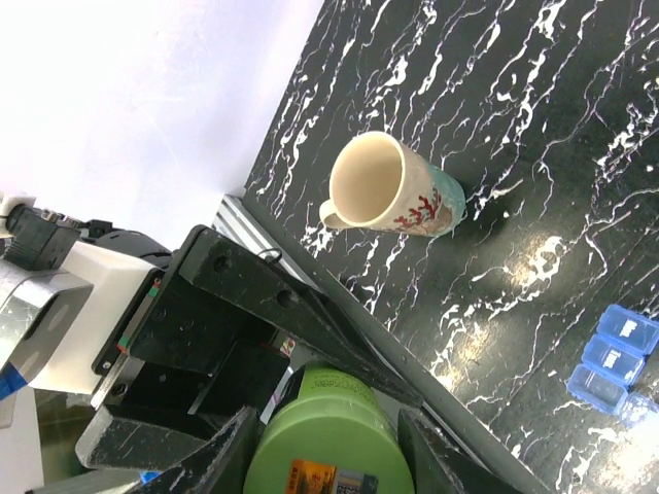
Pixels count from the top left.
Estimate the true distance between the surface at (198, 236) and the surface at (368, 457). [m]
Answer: My estimate is 0.114 meters.
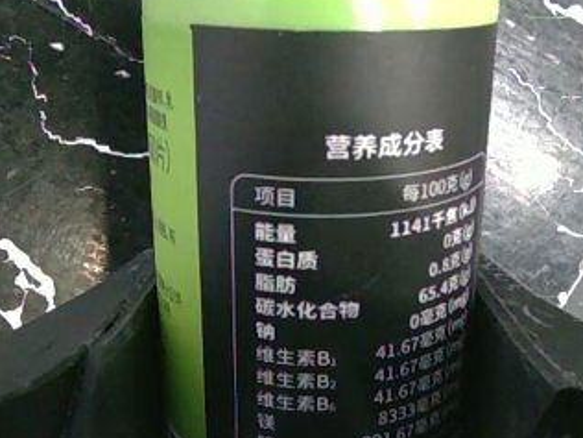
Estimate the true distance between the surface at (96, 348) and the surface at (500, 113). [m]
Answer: My estimate is 0.118 meters.
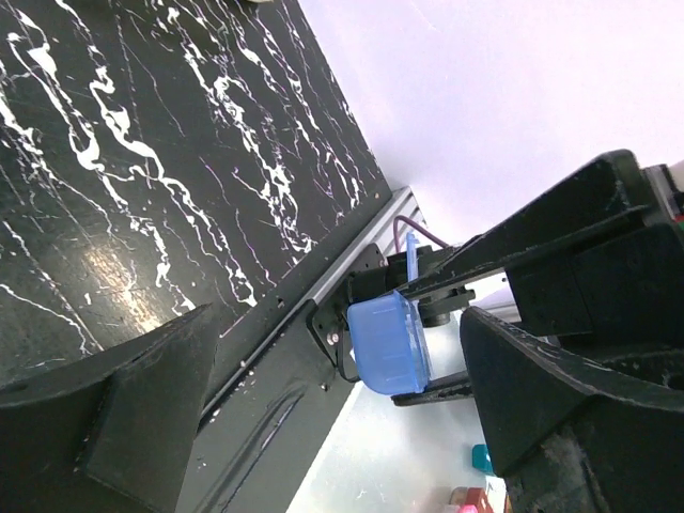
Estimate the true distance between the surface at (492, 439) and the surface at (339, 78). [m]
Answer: My estimate is 0.653 meters.
